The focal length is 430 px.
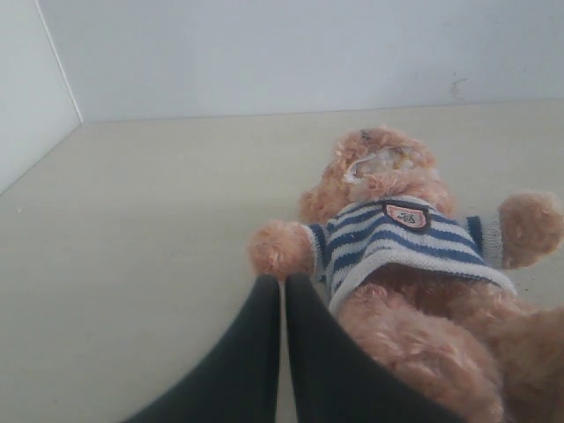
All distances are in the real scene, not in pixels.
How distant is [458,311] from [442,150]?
0.34 m

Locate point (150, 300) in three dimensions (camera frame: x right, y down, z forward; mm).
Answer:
(-114, 95, 382)

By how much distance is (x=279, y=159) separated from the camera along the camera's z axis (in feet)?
1.89

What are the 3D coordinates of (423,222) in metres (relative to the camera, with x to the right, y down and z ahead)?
(0.098, 0.021, 0.298)

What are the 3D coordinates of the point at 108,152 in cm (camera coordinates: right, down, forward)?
(-25.6, -6.0, 65.0)

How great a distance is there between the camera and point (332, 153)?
0.39 m

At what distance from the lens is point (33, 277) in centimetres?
42.6

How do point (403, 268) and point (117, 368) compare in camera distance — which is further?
point (117, 368)

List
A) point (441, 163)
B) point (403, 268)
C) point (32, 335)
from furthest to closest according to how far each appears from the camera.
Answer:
1. point (441, 163)
2. point (32, 335)
3. point (403, 268)

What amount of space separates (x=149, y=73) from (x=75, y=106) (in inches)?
5.86

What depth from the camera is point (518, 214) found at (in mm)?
309

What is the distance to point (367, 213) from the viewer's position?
0.31 metres

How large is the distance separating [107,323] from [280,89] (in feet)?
1.43

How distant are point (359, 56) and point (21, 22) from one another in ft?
1.56

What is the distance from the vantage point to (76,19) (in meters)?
0.65

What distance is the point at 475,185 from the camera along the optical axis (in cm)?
47.7

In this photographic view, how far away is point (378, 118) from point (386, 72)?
6.7 cm

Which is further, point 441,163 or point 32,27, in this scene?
point 32,27

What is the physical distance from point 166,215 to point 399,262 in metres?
0.31

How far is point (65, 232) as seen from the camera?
0.49m

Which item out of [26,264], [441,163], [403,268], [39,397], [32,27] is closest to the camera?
[403,268]

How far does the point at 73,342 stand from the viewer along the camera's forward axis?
35.3cm

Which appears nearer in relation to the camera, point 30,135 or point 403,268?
point 403,268
